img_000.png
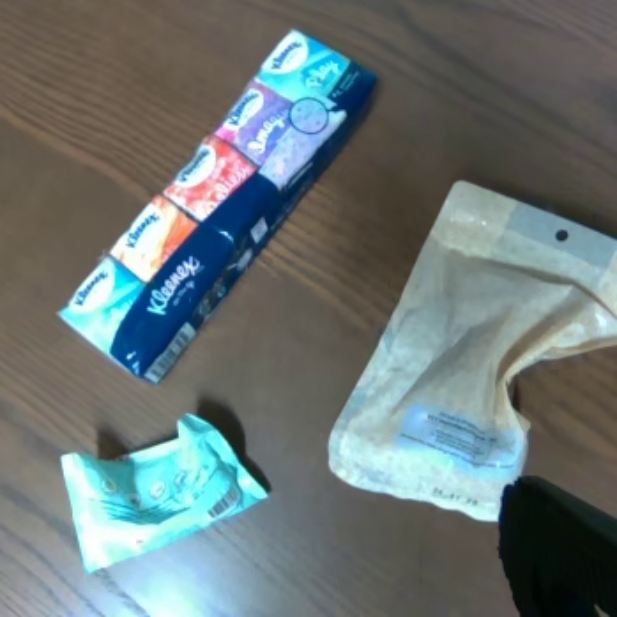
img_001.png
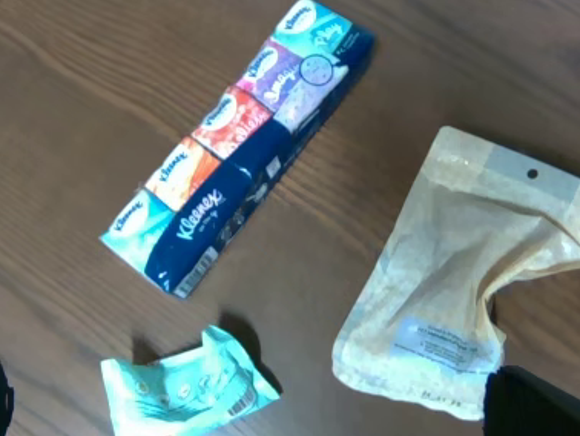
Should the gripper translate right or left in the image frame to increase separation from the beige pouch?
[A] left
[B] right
A
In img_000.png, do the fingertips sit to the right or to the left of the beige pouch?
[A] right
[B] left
B
